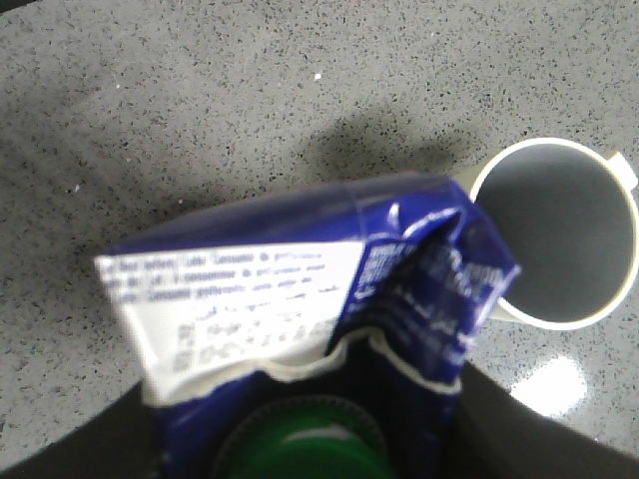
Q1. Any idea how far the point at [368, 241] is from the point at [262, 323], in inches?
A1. 0.8 inches

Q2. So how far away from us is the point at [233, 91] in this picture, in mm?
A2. 309 millimetres

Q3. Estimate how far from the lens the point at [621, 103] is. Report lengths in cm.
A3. 34.4 centimetres

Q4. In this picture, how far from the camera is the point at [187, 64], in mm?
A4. 306 millimetres

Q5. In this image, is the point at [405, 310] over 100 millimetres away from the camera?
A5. Nope

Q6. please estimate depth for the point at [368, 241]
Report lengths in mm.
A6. 70 millimetres

